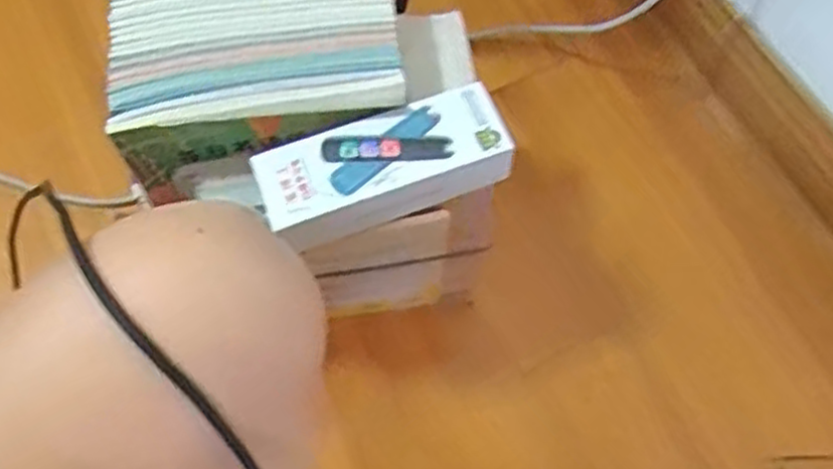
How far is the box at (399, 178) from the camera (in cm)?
54.5
